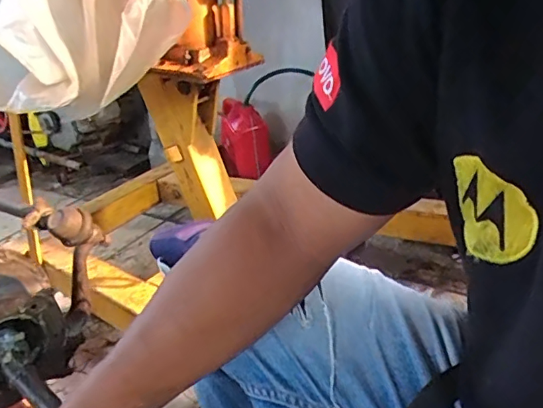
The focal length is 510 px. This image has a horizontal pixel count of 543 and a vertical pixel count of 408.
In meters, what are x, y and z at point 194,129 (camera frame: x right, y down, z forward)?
(-0.145, -0.140, 0.958)

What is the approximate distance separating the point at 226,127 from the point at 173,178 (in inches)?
10.03

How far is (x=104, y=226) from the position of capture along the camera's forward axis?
126.0 cm

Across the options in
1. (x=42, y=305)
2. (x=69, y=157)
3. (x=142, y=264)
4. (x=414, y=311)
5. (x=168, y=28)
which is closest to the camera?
(x=414, y=311)

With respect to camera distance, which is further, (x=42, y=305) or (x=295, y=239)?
(x=42, y=305)

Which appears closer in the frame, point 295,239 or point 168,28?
point 295,239

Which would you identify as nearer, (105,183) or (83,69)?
(83,69)

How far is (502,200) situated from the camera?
228mm

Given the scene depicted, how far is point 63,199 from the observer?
1.749m

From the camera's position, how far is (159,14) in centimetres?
67.4

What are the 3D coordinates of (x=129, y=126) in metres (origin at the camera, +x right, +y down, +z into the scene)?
(-0.510, -0.280, 1.830)

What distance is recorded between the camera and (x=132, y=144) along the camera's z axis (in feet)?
6.310

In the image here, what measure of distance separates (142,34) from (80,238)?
10.79 inches

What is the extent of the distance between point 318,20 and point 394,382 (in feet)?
3.867

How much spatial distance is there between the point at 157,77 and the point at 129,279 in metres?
0.378

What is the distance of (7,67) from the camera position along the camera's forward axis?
0.731 meters

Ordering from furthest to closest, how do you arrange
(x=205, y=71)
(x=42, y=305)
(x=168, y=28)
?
(x=205, y=71) → (x=168, y=28) → (x=42, y=305)

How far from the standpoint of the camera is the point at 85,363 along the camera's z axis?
3.313 feet

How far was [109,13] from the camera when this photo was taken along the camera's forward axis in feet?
2.107

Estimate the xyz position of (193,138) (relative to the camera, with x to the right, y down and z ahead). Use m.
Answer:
(-0.148, -0.123, 0.963)

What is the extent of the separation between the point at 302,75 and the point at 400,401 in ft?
3.627

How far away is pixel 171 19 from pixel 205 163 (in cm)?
33.6

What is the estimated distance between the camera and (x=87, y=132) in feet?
5.860
